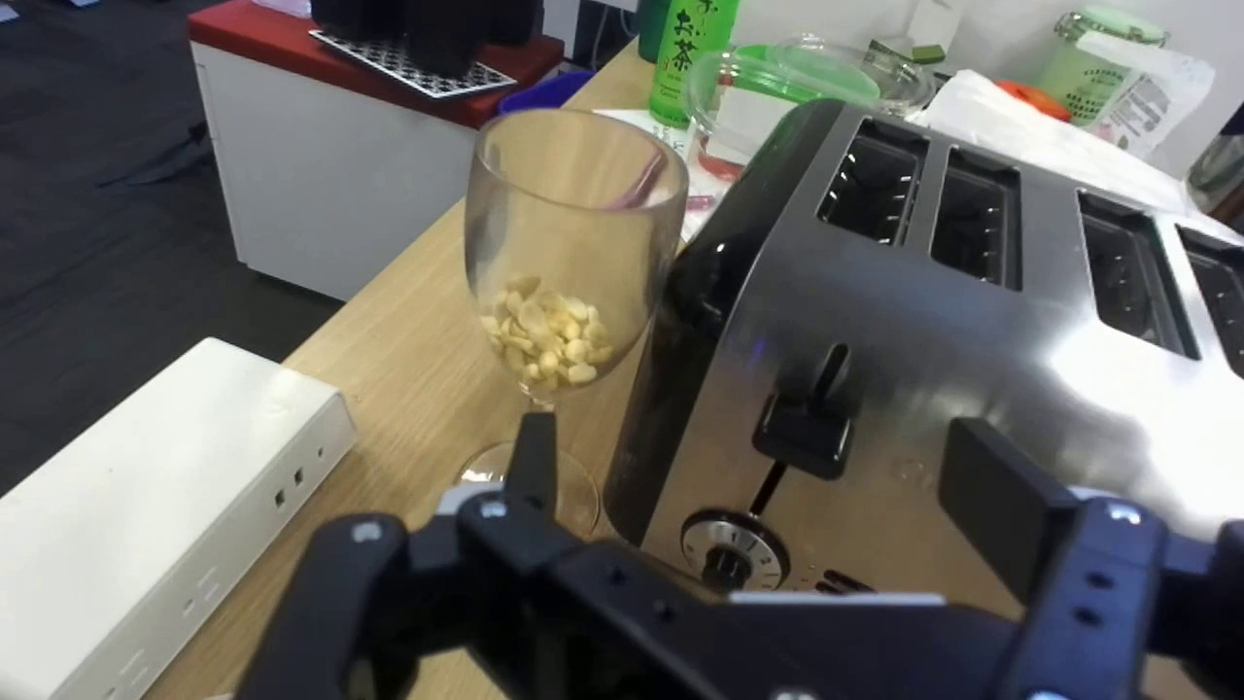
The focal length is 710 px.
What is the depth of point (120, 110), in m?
2.122
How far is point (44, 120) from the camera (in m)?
2.022
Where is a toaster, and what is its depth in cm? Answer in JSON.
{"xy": [917, 285], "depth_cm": 27.0}
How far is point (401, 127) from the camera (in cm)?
136.5
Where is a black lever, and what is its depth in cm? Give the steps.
Position in the image: (801, 436)
Endpoints: (792, 466), (838, 344)
Span in pixels = sqrt((838 - 792)**2 + (466 - 344)**2) = 130 px
Actual span ~ 4.7 cm
Distance from the camera = focal length * actual span / span in pixels = 710 * 4.7 / 130 = 25.7 cm
